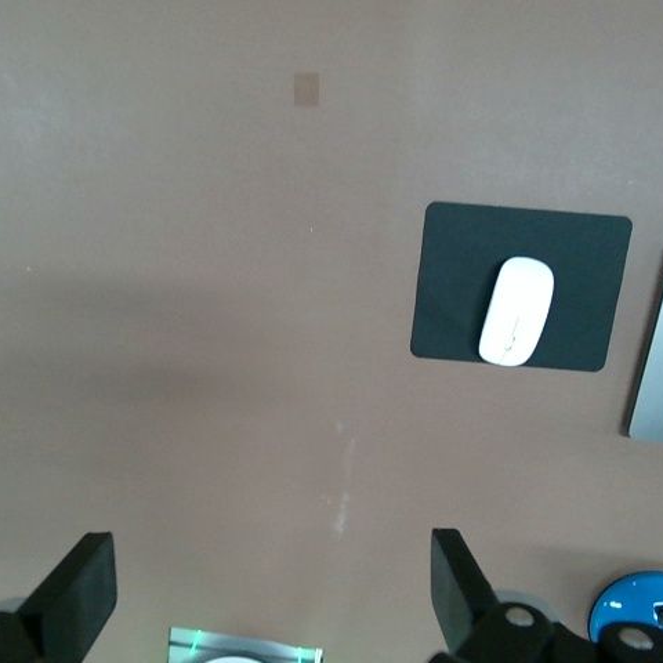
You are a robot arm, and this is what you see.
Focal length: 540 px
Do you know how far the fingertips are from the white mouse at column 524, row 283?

approx. 0.444 m

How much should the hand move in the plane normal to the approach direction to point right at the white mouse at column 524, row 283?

right 0.223 m and up 0.083 m

